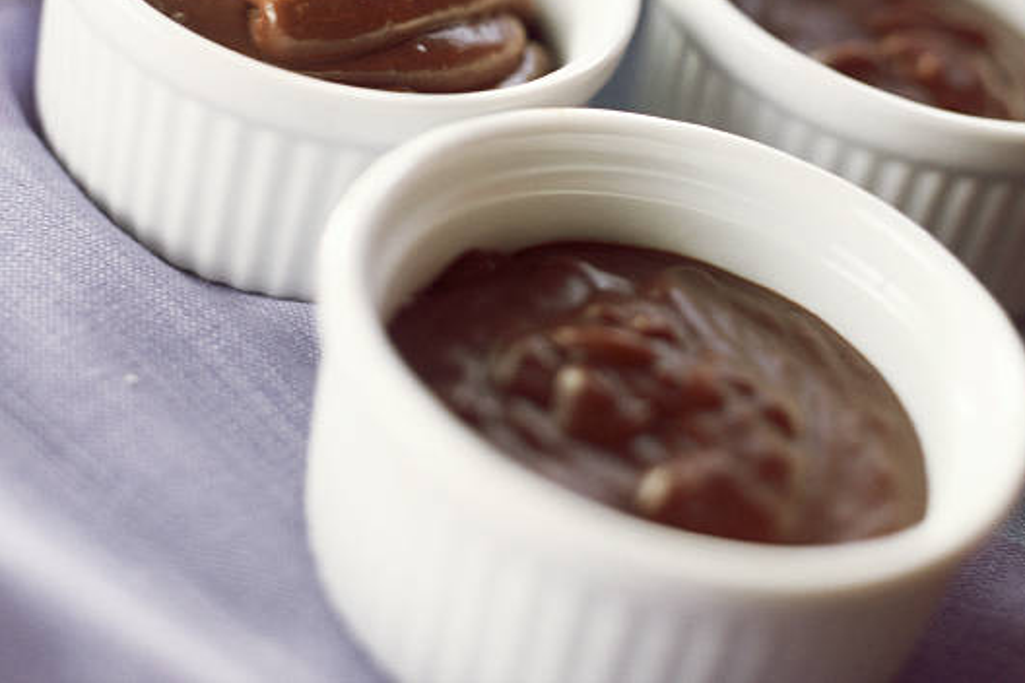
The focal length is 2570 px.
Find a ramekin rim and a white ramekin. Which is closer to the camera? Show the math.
Ramekin rim: pixel (610, 520), depth ~ 28.8 cm
White ramekin: pixel (247, 115), depth ~ 35.0 cm
Comparison: 28.8 < 35.0
Answer: ramekin rim
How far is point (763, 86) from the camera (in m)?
0.388
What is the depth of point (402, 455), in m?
0.296
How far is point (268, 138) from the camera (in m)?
0.352
